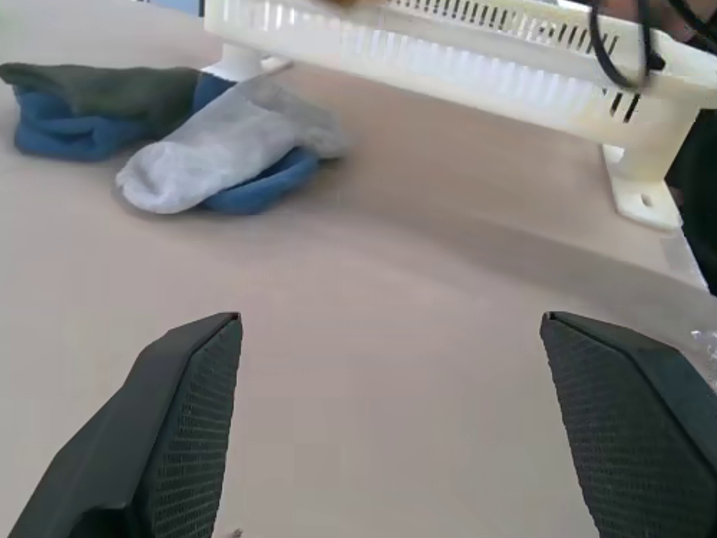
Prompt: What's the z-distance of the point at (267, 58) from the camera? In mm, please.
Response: 490 mm

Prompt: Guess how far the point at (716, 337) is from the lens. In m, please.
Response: 0.293 m

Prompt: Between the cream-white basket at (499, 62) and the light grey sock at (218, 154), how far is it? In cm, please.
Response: 17.0 cm

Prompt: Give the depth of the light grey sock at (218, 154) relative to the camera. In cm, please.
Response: 30.4 cm

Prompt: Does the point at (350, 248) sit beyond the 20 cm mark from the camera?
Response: Yes

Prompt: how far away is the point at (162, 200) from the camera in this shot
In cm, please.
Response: 27.9 cm

